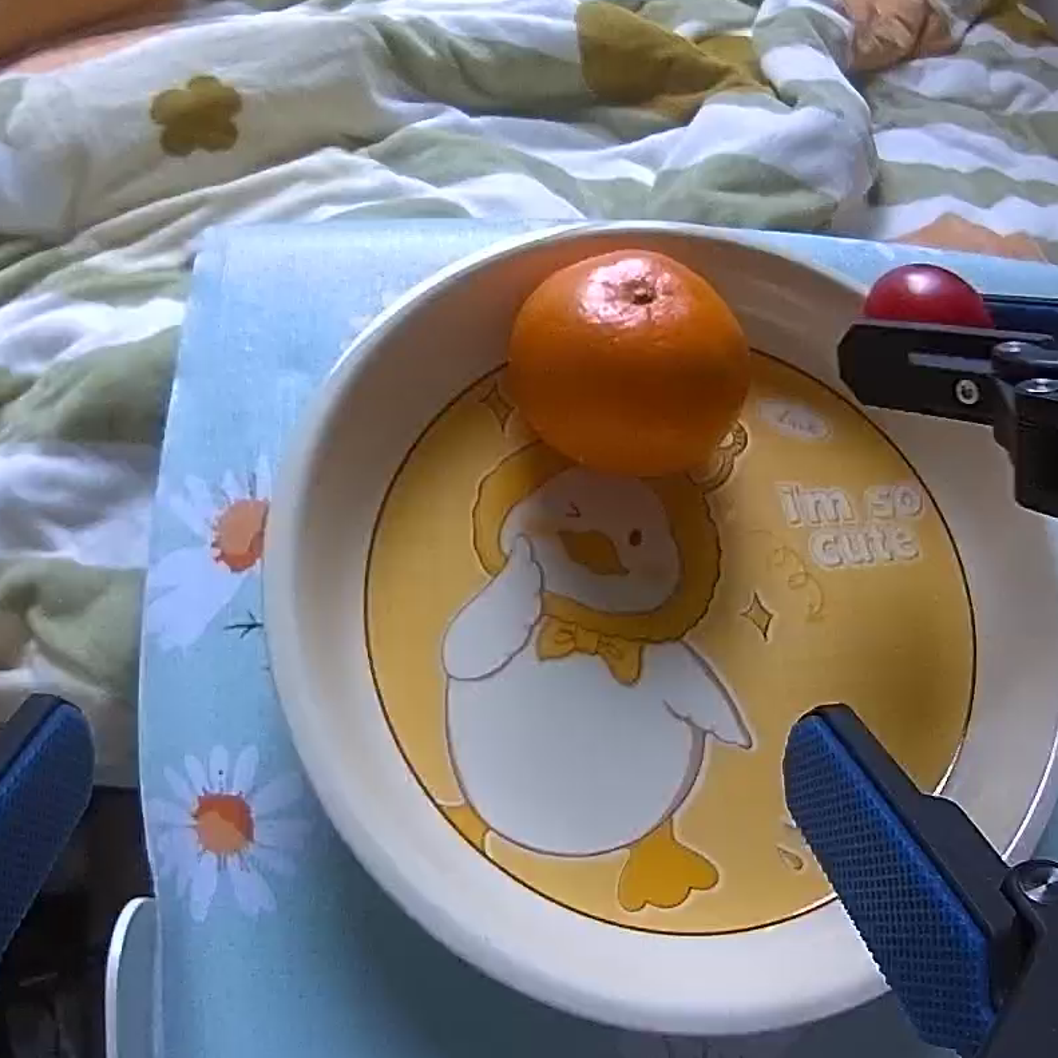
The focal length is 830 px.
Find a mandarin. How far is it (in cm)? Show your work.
Position in the image: (630, 372)
Edges: (528, 297), (726, 429)
Size in the image = sqrt((726 - 528)^2 + (429 - 297)^2) = 238 px
Physical size ≈ 5.6 cm
Distance = focal length * physical size / size in the image = 830 * 5.6 / 238 = 19.5 cm
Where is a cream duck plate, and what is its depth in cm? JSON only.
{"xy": [549, 674], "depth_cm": 18.4}
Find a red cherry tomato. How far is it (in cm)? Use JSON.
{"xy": [904, 293], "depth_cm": 16.2}
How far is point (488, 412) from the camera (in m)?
0.217
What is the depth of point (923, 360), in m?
0.146
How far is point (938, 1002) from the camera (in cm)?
6.1
